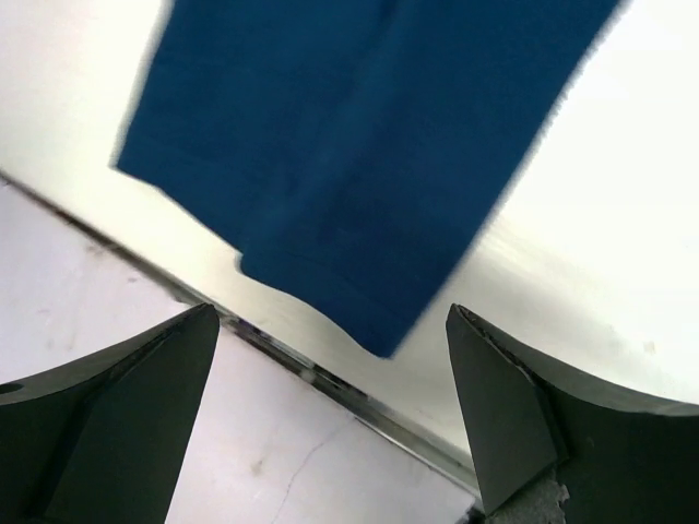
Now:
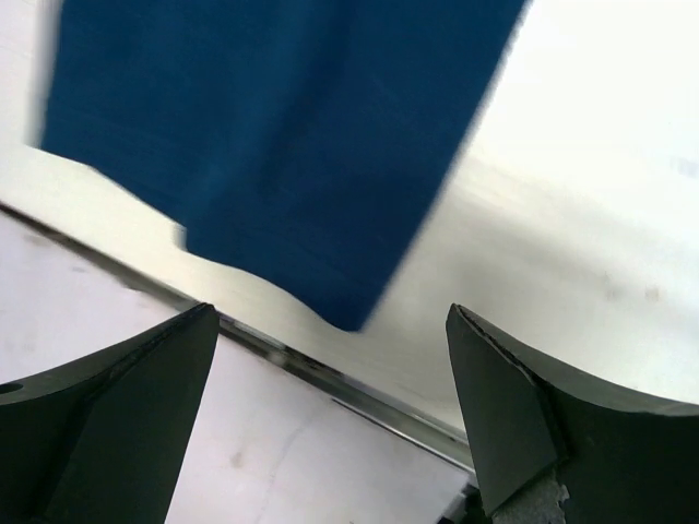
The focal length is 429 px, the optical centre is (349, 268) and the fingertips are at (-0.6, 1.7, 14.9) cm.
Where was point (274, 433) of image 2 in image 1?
[297, 446]
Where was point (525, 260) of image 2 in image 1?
[539, 319]
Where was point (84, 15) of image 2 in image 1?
[178, 62]
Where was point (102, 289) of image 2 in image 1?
[150, 299]
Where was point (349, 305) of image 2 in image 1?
[382, 334]
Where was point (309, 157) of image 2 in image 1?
[363, 202]
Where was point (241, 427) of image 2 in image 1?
[266, 438]
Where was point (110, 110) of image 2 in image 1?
[189, 144]
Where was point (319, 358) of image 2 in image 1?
[347, 379]
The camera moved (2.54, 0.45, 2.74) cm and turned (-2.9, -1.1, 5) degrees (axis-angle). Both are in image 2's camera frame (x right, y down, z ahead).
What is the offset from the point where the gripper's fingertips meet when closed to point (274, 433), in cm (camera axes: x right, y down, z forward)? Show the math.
Match in image 1: (297, 446)
Lens distortion: small
Corrected for the turn = (297, 446) rotated by (2.9, 1.1, -5) degrees = (321, 424)
Shift in x = 321 - 274 = 47 px
Pixels from centre = 321 - 349 = -28 px
Depth = (focal length · move right - pixels from centre · move ahead) / shift = (429 · 2.54 - (-28) · 2.74) / 47 = (1089.66 - (-76.72)) / 47 = 1166.38 / 47 = 24.8 cm
Right of the camera = (x - centre x) · depth / focal length = (274 - 349) · 24.8 / 429 = -4.3 cm
Down from the camera = (y - centre y) · depth / focal length = (433 - 268) · 24.8 / 429 = 9.5 cm
Offset = (right, down, depth) - fingertips = (-4.3, 9.5, 24.8) - (-0.6, 1.7, 14.9) = (-3.7, 7.8, 9.9) cm
Between the fingers? no
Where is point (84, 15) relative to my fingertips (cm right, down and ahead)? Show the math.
Match in image 1: (178, 62)
Lens distortion: small
Corrected for the turn = (178, 62) rotated by (2.9, 1.1, -5) degrees = (165, 52)
Shift in x = 165 - 84 = 81 px
Pixels from centre = 165 - 349 = -184 px
Depth = (focal length · move right - pixels from centre · move ahead) / shift = (429 · 2.54 - (-184) · 2.74) / 81 = (1089.66 - (-504.16)) / 81 = 1593.82 / 81 = 19.7 cm
Right of the camera ≈ -12.4 cm
Down from the camera ≈ -11.8 cm
Offset = (right, down, depth) - fingertips = (-12.4, -11.8, 19.7) - (-0.6, 1.7, 14.9) = (-11.8, -13.5, 4.8) cm
Between the fingers? no
